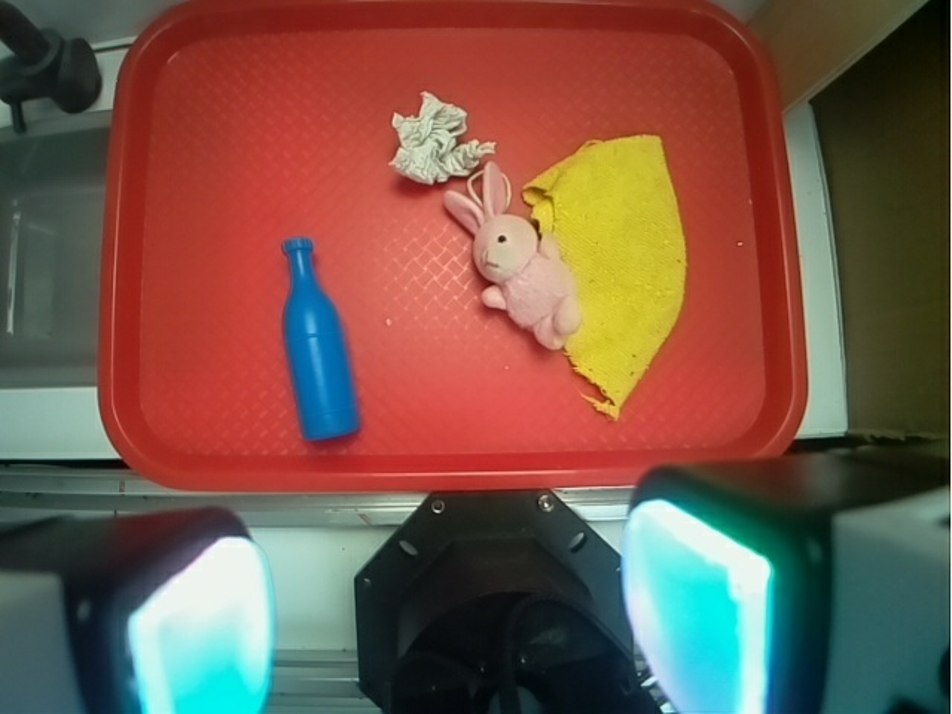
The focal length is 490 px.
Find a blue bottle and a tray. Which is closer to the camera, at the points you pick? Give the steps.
Blue bottle: pixel (320, 347), depth ≈ 25.8 cm
Tray: pixel (225, 134), depth ≈ 28.8 cm
Compare the depths: 25.8 < 28.8
Closer: blue bottle
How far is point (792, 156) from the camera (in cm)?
30.1
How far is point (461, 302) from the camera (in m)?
0.29
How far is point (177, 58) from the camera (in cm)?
29.0
